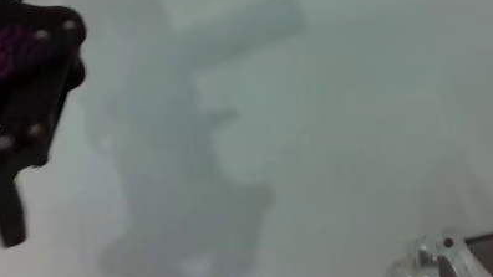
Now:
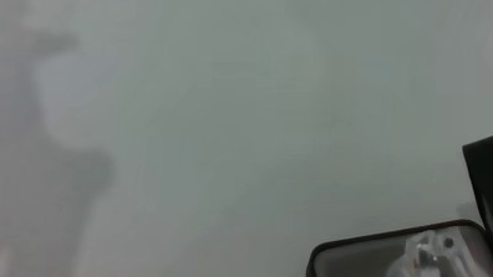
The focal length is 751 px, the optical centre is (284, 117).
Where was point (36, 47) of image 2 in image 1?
[209, 119]
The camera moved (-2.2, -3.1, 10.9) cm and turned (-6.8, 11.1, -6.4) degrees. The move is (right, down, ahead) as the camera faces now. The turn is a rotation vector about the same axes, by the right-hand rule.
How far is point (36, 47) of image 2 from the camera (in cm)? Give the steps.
Match in image 1: (209, 119)
Lens distortion: small
With the camera's turn undone = (209, 119) rotated by (6.8, -11.1, 6.4) degrees = (62, 10)
Parallax in y = 10 - 47 = -37 px
Pixels from centre = 10 - 117 = -107 px
Depth = (focal length · move down - pixels from centre · move ahead) / parallax = (751 · (-3.1) - (-107) · 10.9) / (-37) = (-2328.1 - (-1166.3)) / (-37) = -1161.8 / (-37) = 31.4 cm
